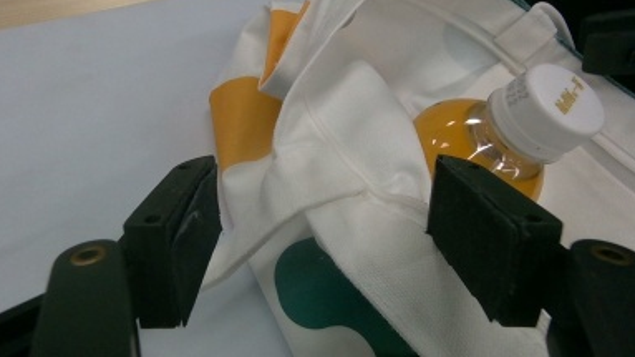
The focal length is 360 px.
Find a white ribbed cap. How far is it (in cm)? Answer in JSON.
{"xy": [547, 113], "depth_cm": 11.3}
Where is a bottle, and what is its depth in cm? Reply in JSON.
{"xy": [511, 132], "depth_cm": 12.4}
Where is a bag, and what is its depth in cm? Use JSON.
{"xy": [355, 90], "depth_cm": 14.3}
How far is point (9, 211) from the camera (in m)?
0.210
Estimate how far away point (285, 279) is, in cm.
20.9
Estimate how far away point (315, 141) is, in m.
0.122
